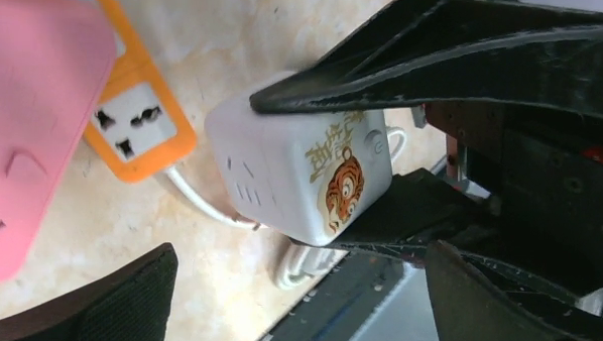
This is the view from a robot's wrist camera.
<question>what is distance of the point at (104, 76) to the camera
Use inches. Digits only.</question>
<answer>7.2</answer>
<question>Find the depth of the point at (246, 34). Use inches. Digits only.</question>
<answer>12.1</answer>
<question>Can you tell how far the point at (591, 175) is from the camera in inches? Digits only.</question>
<answer>5.2</answer>
<question>Check which of the point at (304, 12) and the point at (436, 109) is farther from the camera.</question>
<answer>point at (304, 12)</answer>
<question>depth of the point at (49, 150)
Use inches. Digits only.</question>
<answer>7.3</answer>
<question>Give me the range from the camera to the point at (330, 67). Use inches. Digits only.</question>
<answer>6.5</answer>
